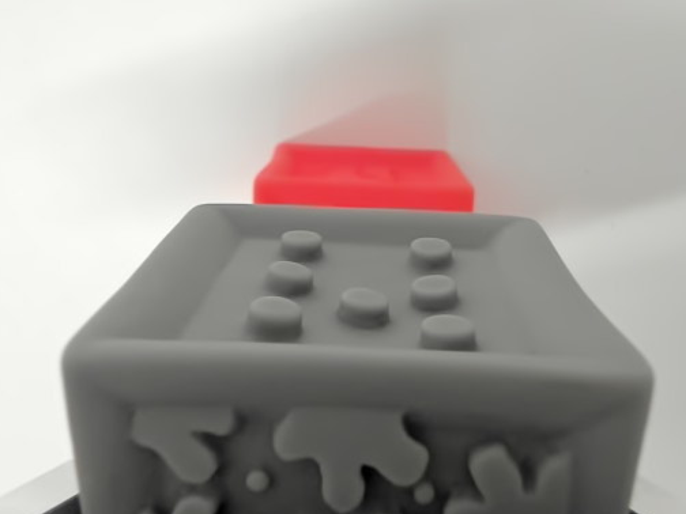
ok so point column 123, row 199 and point column 573, row 498, which one is further away from the camera in this shot point column 123, row 199
Range to point column 394, row 110? (Unit: m) approximately 0.209 m
In the actual world, point column 123, row 199 is how far from point column 110, row 366? (Unit: m) approximately 0.162 m
Not the pixel distance, the real one: how far is point column 63, row 303 from point column 394, row 110? (Unit: m) approximately 0.126 m
